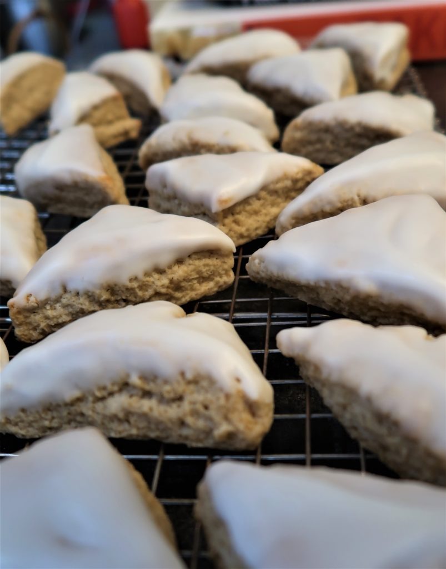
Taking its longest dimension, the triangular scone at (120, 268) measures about 8.5 centimeters.
